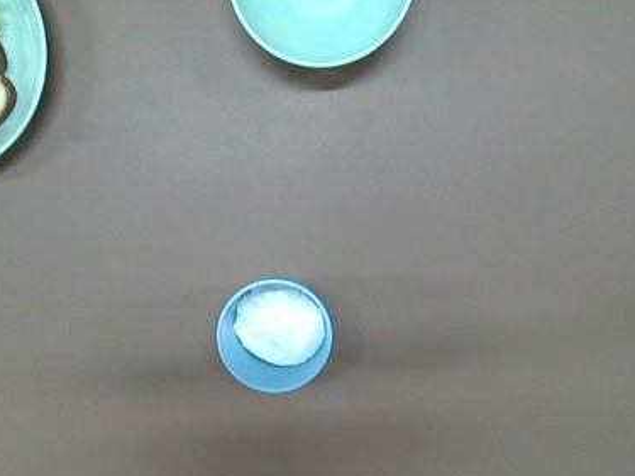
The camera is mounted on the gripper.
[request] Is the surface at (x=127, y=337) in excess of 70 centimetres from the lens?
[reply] No.
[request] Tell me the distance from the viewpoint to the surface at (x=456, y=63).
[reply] 53.8 centimetres.
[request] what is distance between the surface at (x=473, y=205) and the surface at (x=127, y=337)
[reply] 30.7 centimetres.
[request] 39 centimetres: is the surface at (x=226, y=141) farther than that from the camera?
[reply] Yes.
